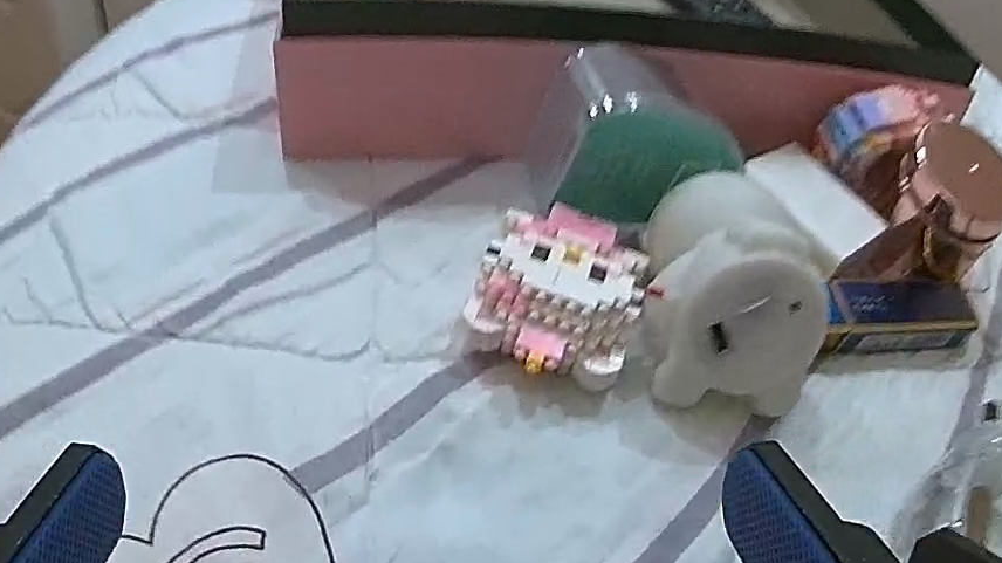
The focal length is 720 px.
Locate the elephant first; is the pink block toy on its left or right side in the image?

Left.

Does the pink block toy have a width larger than 2 cm?

Yes.

As the image shows it, is the pink tray seen at [437, 91] left or right of the elephant?

Left.

Compared to the elephant, which way vertically is the pink tray seen at [437, 91] in the image, down or up?

Up.

If the robot picked up the pink tray seen at [437, 91], which way would it have to carry it in the image to reach the pink block toy, down or up?

Down.

